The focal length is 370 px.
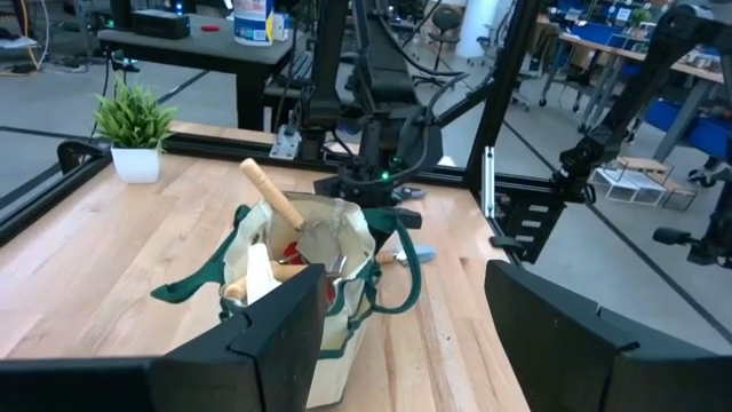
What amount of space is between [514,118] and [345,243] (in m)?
4.757

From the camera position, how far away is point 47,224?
1.702ft

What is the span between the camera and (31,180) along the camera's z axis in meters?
2.067

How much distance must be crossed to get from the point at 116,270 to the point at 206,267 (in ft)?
0.838

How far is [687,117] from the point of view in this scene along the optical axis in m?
3.264

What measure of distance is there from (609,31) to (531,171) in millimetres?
2407

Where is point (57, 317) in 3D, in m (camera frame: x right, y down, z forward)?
(-0.339, 0.118, 0.399)

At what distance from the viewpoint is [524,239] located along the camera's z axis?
35.21 inches

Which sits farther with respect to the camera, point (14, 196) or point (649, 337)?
point (14, 196)

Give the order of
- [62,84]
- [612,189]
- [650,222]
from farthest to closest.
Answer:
[62,84] → [612,189] → [650,222]

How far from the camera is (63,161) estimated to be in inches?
26.00

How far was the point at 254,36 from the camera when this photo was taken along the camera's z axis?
106.5cm

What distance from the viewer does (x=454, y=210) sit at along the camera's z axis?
0.742 metres

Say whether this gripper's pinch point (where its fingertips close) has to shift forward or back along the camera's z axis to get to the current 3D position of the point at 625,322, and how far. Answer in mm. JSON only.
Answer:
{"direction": "back", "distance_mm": 42}

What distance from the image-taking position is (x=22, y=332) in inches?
14.91

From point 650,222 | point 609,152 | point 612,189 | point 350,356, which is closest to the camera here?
point 350,356

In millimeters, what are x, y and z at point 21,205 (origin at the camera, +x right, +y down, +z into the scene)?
(-491, -6, 518)

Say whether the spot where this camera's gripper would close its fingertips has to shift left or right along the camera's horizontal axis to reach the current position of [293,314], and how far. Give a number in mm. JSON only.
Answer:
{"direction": "left", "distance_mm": 26}

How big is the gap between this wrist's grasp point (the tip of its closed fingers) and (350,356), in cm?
24.5

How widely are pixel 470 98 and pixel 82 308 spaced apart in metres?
0.695

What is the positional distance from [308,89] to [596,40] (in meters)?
5.041

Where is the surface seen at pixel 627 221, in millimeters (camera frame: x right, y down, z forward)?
(1927, 88, 2738)

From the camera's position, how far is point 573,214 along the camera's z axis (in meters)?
2.698

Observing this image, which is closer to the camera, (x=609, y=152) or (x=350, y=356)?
(x=350, y=356)

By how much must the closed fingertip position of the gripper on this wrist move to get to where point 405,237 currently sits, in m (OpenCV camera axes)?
(0.030, 0.012, 0.302)

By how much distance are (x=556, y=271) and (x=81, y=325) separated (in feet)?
7.131

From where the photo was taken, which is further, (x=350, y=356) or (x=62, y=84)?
(x=62, y=84)
